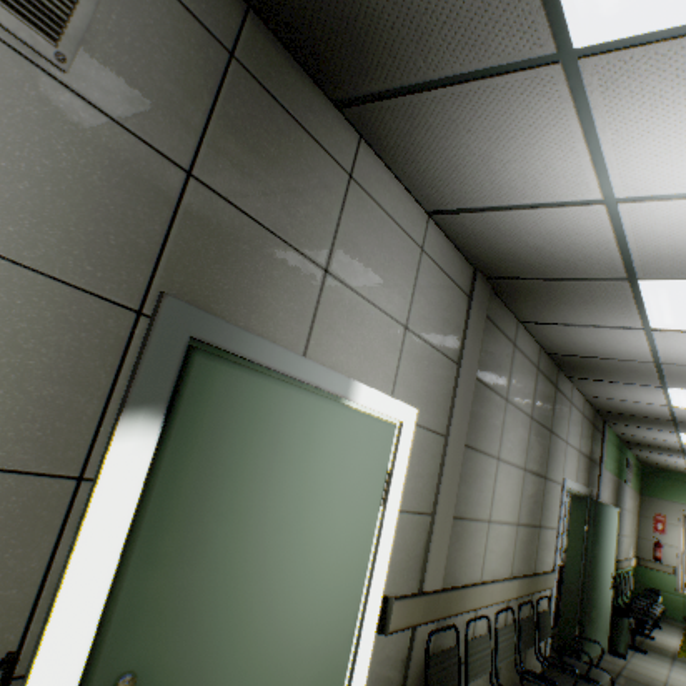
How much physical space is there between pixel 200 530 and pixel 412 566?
1.79 metres

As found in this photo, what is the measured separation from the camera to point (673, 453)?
10.3 meters

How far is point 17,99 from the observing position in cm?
128

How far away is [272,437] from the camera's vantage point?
84.6 inches

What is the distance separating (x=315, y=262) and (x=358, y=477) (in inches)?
43.3

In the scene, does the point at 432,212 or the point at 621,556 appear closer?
the point at 432,212

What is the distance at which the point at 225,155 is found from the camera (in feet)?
6.03

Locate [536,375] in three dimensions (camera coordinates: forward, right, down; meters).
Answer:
(5.28, 1.92, 0.30)

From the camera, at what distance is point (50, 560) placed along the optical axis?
1495mm

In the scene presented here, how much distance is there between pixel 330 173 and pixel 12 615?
6.15ft

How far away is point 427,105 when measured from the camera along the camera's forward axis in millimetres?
2144

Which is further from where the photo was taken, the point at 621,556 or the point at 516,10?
the point at 621,556

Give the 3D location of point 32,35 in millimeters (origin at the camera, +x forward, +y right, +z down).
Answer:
(1273, -776, -771)

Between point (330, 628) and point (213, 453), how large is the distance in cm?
122

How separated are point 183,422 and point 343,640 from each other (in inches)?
61.5

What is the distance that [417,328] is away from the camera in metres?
3.13

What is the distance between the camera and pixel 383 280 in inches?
109

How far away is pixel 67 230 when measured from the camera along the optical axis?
1423 mm

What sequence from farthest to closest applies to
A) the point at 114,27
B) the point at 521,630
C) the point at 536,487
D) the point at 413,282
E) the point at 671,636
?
the point at 671,636, the point at 536,487, the point at 521,630, the point at 413,282, the point at 114,27

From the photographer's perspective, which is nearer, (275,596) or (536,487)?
(275,596)

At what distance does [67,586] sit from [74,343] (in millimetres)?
653

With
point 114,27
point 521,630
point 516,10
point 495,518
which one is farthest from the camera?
point 521,630

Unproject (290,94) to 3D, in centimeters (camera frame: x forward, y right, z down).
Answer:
(208, -21, -101)
